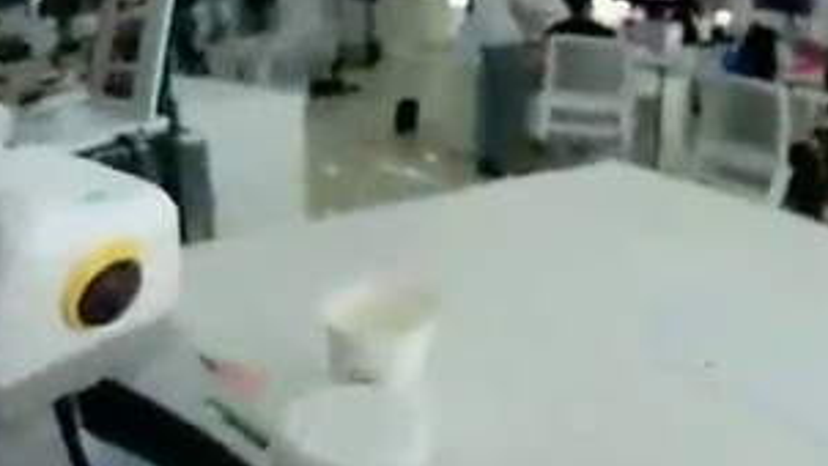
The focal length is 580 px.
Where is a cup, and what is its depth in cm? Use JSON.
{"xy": [390, 357], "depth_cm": 33.7}
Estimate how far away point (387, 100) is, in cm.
480.1
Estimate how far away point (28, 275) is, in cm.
12.3
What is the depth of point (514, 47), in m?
3.348
